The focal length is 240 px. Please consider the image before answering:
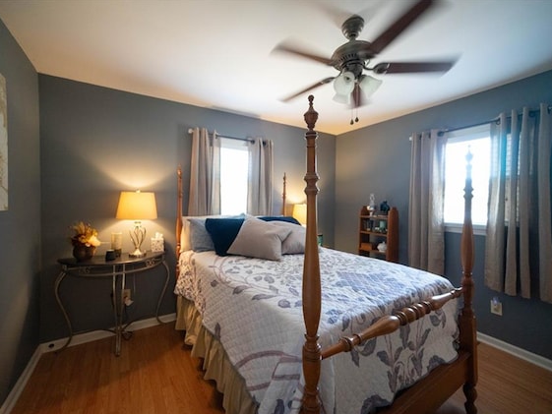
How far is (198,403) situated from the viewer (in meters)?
1.51

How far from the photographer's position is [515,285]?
215cm

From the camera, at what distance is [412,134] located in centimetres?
301

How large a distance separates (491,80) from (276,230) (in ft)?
7.98

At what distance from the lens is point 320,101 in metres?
2.74

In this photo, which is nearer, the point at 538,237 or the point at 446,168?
the point at 538,237

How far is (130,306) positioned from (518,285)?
12.1 ft

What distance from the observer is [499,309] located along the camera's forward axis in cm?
233

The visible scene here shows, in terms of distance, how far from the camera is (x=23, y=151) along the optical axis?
1669mm

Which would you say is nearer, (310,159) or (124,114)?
(310,159)

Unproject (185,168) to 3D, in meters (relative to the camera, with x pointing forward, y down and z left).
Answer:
(2.76, -0.45, 1.08)

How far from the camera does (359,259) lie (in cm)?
211

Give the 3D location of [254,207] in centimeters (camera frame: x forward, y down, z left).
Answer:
(317, 1, 30)

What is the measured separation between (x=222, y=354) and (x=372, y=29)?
233 centimetres

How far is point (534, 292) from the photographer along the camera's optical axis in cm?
213

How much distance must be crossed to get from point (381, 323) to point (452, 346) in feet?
2.79

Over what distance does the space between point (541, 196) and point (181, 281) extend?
10.6 ft

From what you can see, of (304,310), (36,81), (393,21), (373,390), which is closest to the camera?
(304,310)

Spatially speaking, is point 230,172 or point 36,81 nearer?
point 36,81

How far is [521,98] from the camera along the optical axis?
2.24m

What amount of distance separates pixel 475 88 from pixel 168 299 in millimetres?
3900

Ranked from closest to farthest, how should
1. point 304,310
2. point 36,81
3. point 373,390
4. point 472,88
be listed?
point 304,310 → point 373,390 → point 36,81 → point 472,88

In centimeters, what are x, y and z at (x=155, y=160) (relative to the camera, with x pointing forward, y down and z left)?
(257, -51, 134)
